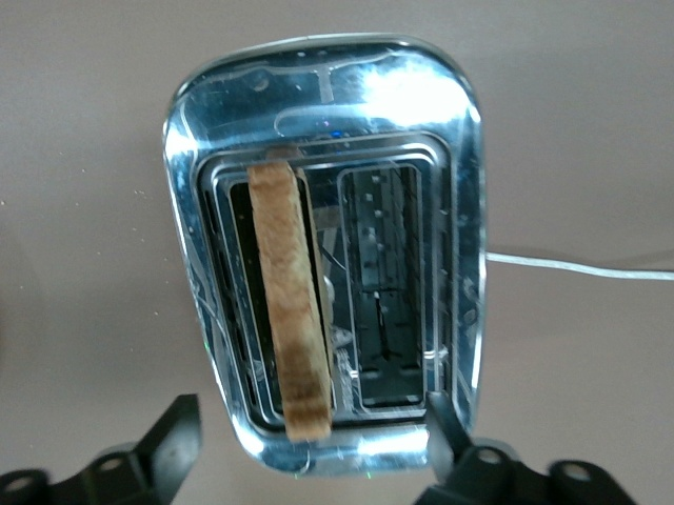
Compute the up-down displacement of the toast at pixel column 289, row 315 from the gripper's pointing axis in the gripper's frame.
1.3 inches up
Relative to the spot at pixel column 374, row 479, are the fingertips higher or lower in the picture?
higher
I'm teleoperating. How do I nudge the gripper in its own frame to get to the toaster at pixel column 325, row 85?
0.2 inches right; 5.1 inches up; 1.0 inches forward
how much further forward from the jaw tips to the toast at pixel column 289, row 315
0.4 inches
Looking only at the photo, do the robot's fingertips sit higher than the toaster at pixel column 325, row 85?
no
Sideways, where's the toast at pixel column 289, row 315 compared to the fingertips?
0.4 inches left
